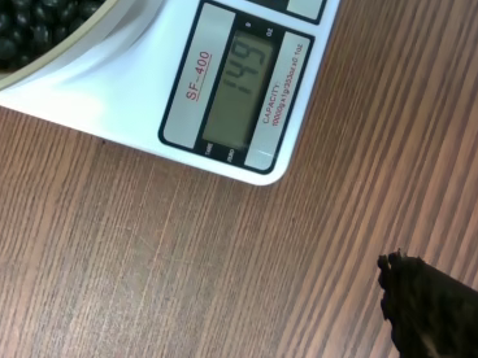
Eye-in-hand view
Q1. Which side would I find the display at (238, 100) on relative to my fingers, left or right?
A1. Hmm, right.

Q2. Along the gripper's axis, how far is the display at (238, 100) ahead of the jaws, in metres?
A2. About 0.106 metres along the axis.

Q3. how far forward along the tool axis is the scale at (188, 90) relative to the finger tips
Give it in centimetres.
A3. Around 10.5 centimetres forward.

